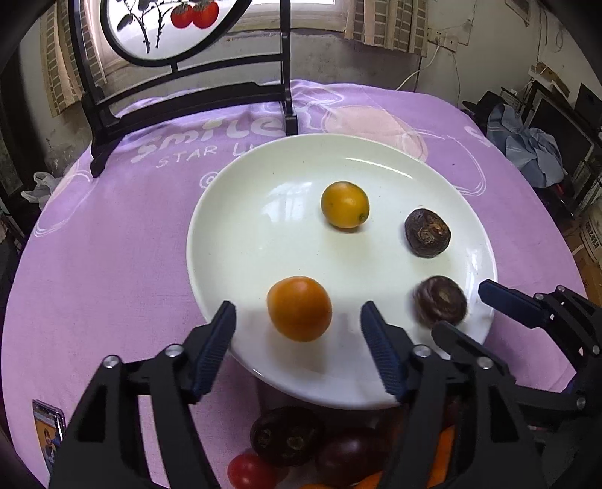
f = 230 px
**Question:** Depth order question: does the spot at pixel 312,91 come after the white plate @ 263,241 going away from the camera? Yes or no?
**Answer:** yes

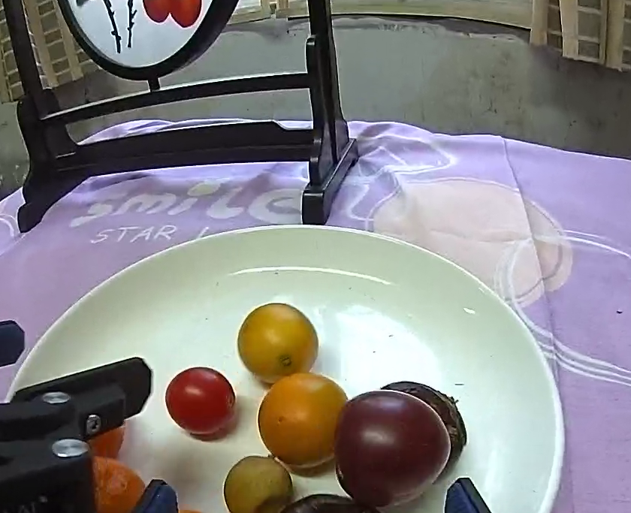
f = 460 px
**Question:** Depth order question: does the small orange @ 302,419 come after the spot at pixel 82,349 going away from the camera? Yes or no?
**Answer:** no

